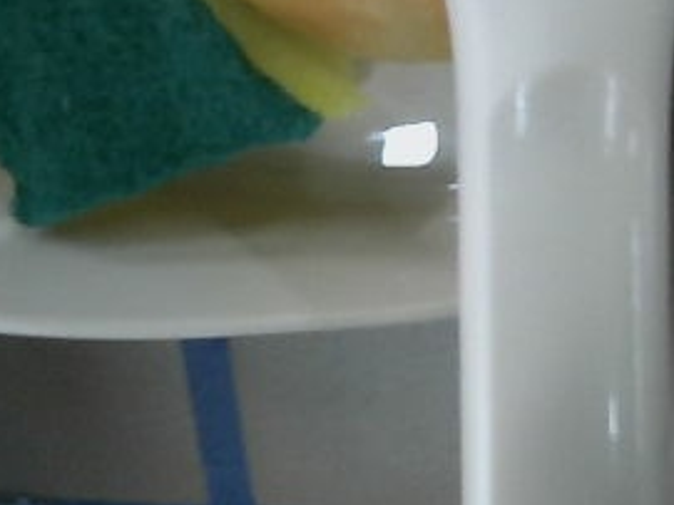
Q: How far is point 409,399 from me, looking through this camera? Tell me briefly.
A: That's 0.214 m.
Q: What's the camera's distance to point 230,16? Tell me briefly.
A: The camera is 0.175 m from point 230,16.
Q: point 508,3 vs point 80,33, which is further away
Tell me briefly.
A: My answer is point 80,33.
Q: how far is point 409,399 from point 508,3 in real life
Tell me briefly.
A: I get 0.108 m.
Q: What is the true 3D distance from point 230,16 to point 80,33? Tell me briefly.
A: 0.023 m or so.
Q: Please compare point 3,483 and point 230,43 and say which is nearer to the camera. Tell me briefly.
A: Point 230,43, by the look of it.
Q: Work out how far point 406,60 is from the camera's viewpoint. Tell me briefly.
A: Its depth is about 0.172 m.
